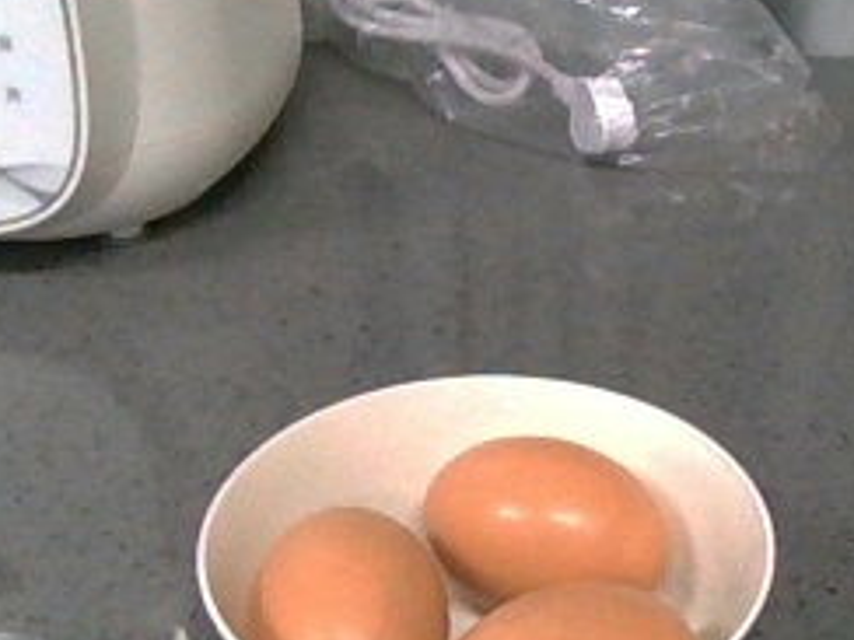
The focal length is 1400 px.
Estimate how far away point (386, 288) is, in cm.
48.1
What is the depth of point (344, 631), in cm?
27.4
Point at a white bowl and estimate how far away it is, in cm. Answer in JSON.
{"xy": [372, 452], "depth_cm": 33.0}
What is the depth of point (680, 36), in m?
0.558
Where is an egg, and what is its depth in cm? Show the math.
Position in the image: (348, 596)
Opposite edges: (261, 573), (446, 639)
Apparent size = √((446 − 261)² + (639 − 573)²) = 196 px
True size ≈ 4.1 cm
Distance from the camera = focal length × true size ÷ apparent size = 1400 × 4.1 ÷ 196 = 29.3 cm
